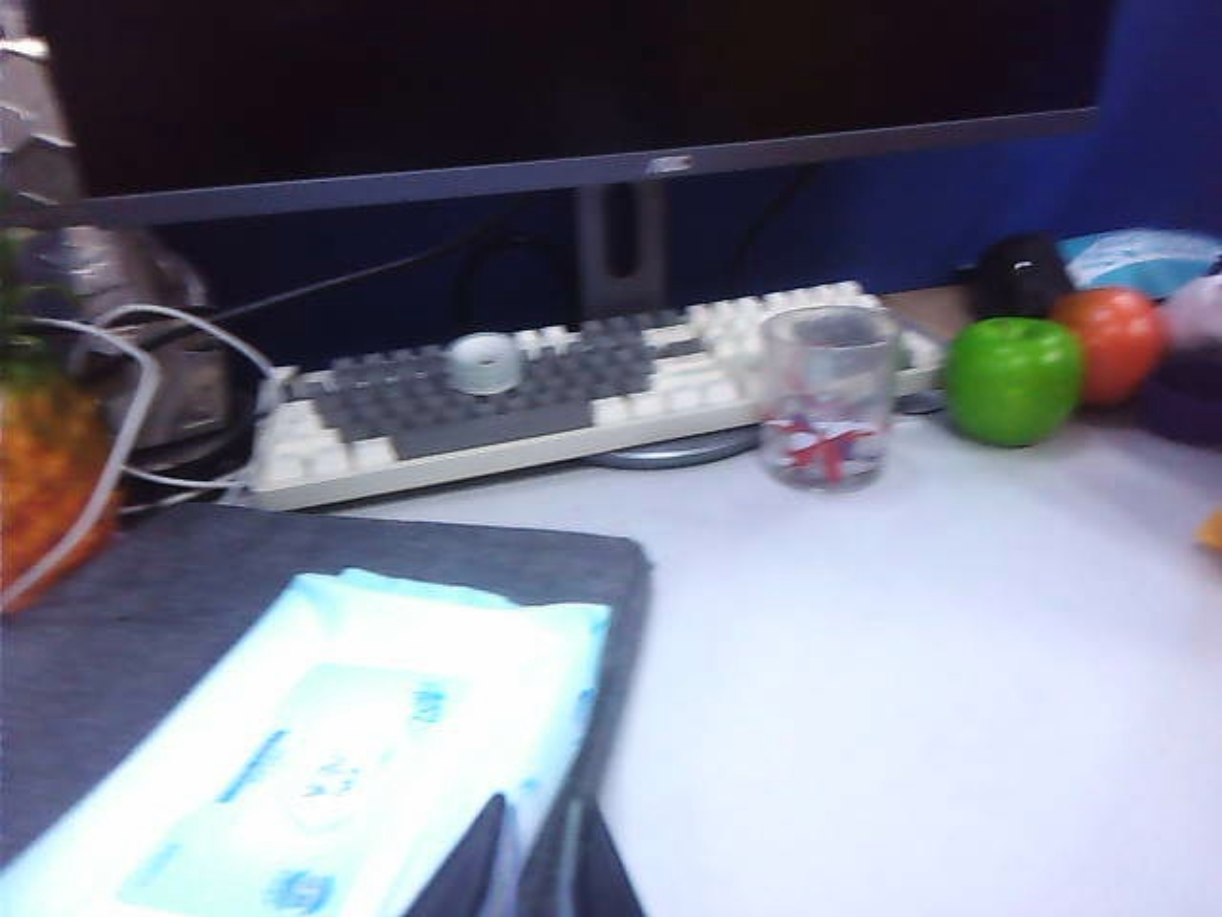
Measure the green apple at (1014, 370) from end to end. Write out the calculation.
Physical size ≈ 7.9 cm
Opposite edges: (1014, 318), (1014, 444)
Size in the image = 444 - 318 = 126 px
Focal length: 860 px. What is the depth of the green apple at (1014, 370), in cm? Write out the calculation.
Distance = focal length · physical size / size in the image = 860 · 7.9 / 126 = 53.9 cm
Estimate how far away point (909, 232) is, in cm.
73.3
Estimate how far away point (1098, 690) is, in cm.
35.0
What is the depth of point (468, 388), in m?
0.555
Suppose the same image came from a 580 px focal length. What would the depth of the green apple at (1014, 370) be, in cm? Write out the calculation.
Distance = focal length · physical size / size in the image = 580 · 7.9 / 126 = 36.4 cm
